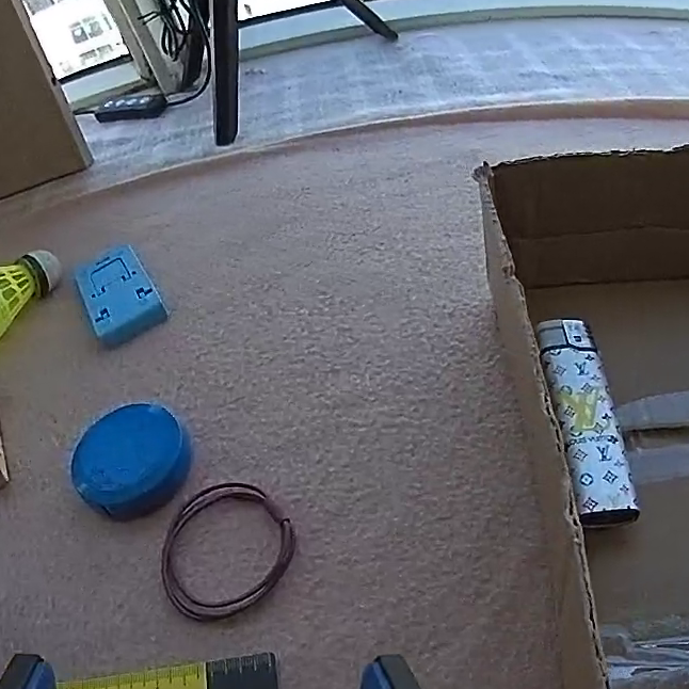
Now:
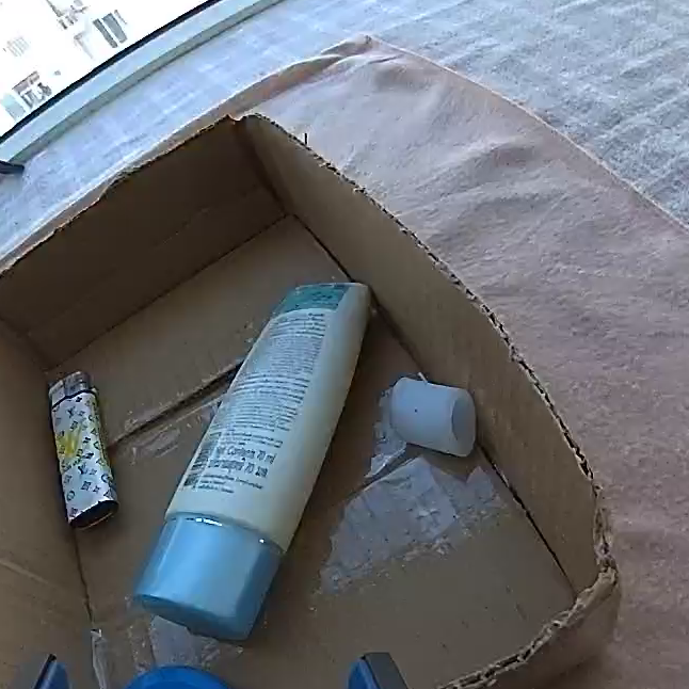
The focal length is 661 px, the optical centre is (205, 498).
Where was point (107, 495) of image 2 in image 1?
[633, 502]
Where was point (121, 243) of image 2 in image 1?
[661, 205]
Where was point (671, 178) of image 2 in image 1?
out of view
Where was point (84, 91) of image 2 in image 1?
out of view
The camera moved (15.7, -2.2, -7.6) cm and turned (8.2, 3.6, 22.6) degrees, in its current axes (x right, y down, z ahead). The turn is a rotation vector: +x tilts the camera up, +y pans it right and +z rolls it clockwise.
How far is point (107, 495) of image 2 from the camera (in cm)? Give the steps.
In image 1: (633, 502)
Lens distortion: too large to triangulate
Depth by eye ≈ 26.0 cm
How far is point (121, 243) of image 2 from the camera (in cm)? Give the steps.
In image 1: (661, 205)
Lens distortion: too large to triangulate
Depth by eye ≈ 30.3 cm
